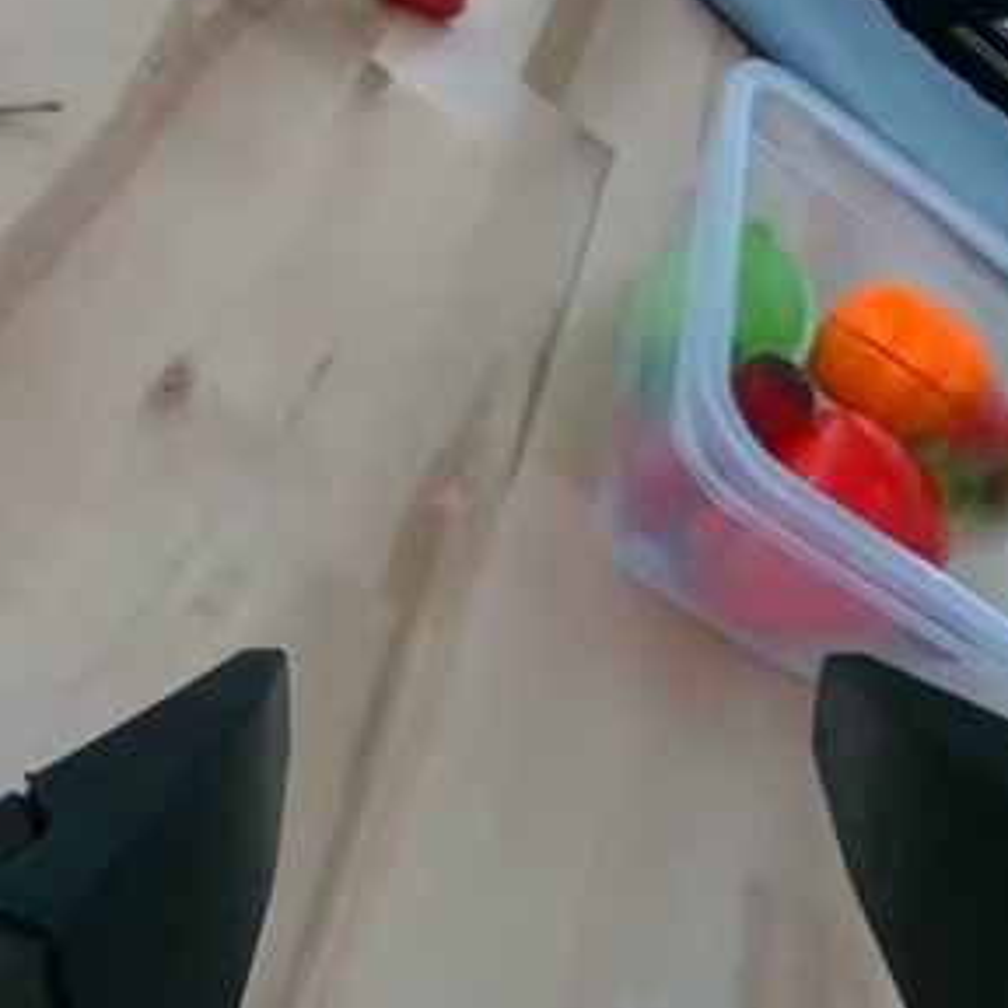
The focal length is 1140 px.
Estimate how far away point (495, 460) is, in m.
0.294
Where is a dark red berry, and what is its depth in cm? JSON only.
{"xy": [775, 397], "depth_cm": 27.6}
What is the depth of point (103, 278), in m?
0.257
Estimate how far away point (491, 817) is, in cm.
24.1
